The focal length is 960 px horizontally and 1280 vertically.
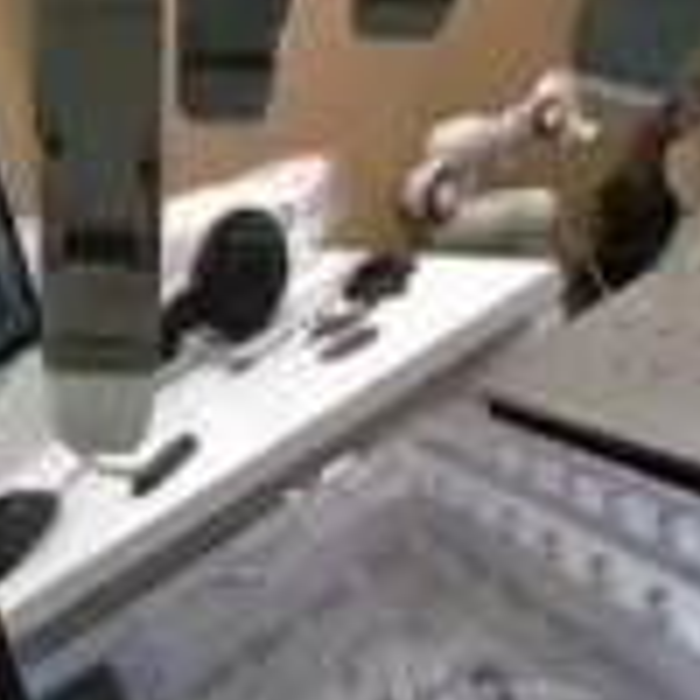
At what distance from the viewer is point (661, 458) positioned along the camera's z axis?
345 mm

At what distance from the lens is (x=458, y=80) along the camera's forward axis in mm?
3032

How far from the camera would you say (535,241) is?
110.76 inches

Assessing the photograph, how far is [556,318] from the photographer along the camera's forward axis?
83.0cm

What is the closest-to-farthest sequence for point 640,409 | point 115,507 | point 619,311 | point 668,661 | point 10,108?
point 668,661 → point 640,409 → point 619,311 → point 115,507 → point 10,108

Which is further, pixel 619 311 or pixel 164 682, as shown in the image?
pixel 619 311

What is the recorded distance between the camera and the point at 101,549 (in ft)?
2.234

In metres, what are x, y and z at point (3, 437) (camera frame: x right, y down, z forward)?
(-0.402, 0.077, 1.074)

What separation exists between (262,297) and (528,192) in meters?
1.937

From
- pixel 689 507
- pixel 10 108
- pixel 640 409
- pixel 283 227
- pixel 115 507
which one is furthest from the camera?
pixel 10 108

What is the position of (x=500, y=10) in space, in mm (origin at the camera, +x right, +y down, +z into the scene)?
(460, -799, 3107)

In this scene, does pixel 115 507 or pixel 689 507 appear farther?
pixel 115 507

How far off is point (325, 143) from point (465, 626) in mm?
2549

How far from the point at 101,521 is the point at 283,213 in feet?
1.509

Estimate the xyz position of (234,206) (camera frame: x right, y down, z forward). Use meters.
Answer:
(-0.140, -0.129, 1.143)

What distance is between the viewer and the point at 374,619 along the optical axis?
32.2 centimetres

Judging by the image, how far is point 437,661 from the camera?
0.948ft

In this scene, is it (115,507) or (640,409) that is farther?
(115,507)

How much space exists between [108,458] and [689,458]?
2.053ft

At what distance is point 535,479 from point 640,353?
8.7 cm

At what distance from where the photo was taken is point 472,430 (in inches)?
16.57

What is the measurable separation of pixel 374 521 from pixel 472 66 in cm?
279.0

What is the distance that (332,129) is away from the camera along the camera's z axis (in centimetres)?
280.5
